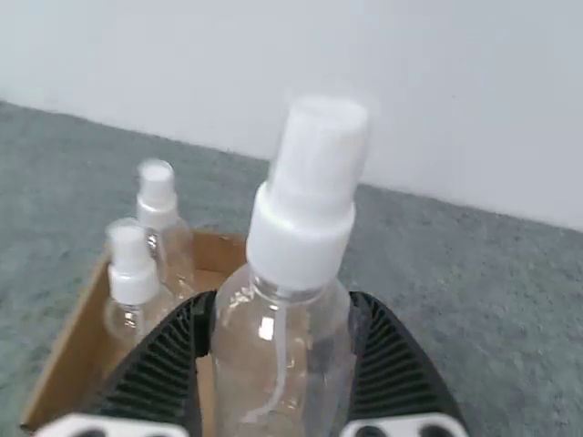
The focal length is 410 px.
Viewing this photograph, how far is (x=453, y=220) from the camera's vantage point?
0.45 m

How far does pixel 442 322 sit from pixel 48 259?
0.34 metres

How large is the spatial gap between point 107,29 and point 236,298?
0.39 meters

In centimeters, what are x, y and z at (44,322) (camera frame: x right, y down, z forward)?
(-19.0, 7.7, 30.6)

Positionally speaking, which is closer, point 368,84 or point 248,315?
point 248,315

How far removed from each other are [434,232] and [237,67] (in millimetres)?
263

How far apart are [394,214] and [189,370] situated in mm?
381

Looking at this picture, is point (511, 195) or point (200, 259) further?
point (511, 195)

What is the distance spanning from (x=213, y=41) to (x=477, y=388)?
38.0 centimetres

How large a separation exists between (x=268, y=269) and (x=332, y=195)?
0.079 feet

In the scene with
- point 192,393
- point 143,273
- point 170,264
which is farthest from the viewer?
point 170,264

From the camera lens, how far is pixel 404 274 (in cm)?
39.5

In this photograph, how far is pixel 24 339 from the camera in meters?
0.30

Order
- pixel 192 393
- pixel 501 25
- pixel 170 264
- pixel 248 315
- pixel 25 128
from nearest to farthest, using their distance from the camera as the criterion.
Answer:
pixel 192 393 < pixel 248 315 < pixel 170 264 < pixel 501 25 < pixel 25 128

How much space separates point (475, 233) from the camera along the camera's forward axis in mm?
444

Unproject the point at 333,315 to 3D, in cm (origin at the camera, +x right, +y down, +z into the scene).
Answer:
(0.9, 2.5, 10.7)

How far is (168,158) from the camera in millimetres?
450

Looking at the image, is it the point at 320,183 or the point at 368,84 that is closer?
the point at 320,183

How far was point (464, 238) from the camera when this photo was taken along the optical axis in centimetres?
43.7

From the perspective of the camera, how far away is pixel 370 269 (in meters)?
0.39

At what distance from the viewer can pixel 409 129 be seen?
421 mm

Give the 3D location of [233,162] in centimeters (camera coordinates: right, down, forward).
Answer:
(-7.5, -6.3, 45.9)

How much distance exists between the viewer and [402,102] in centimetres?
40.2
